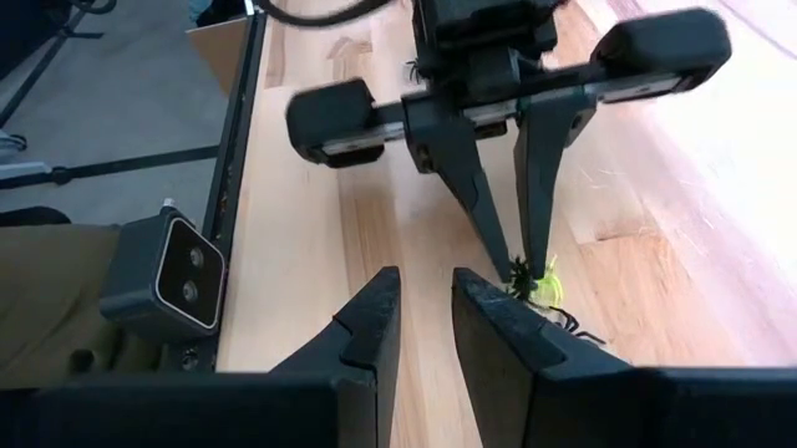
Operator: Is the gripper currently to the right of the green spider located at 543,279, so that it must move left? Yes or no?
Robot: No.
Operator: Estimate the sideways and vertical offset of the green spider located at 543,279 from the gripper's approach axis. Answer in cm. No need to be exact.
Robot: 6 cm to the right, then 4 cm down.
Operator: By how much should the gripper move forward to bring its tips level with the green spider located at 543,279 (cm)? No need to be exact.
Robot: 8 cm.
